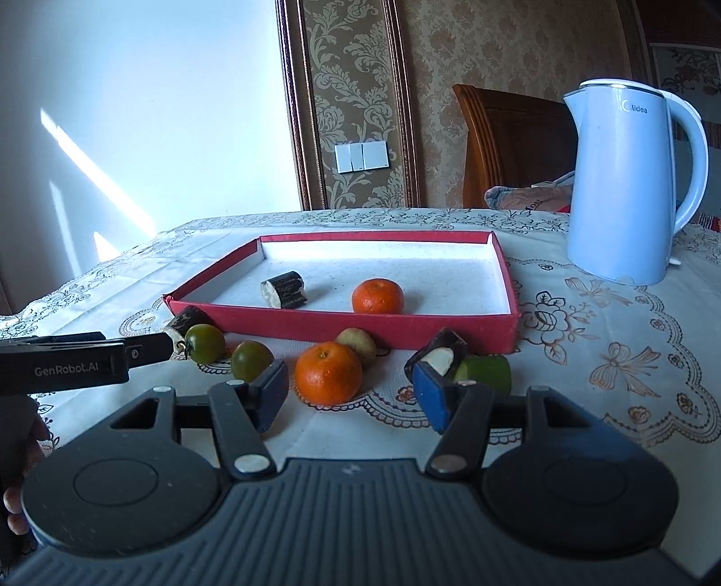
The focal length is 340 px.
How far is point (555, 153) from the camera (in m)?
1.213
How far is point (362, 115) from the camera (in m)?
0.957
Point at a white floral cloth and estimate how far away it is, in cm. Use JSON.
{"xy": [634, 354], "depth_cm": 18.4}
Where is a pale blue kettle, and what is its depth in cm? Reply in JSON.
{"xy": [624, 222], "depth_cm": 27.0}
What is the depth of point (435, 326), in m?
0.224
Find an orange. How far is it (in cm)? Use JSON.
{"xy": [329, 373], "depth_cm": 19.4}
